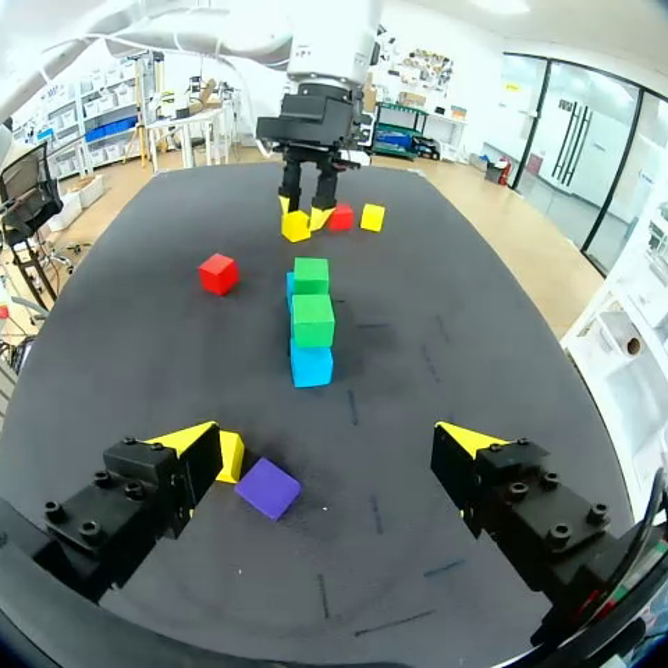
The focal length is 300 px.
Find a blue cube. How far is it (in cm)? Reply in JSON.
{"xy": [311, 362], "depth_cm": 22.3}
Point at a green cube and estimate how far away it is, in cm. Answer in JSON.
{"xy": [311, 309], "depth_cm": 21.9}
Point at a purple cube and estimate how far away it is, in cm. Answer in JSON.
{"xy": [267, 487], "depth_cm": 15.4}
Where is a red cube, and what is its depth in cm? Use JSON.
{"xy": [219, 272], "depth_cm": 28.2}
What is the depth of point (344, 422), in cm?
22.3
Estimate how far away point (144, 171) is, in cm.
259.2
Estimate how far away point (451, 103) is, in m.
3.248
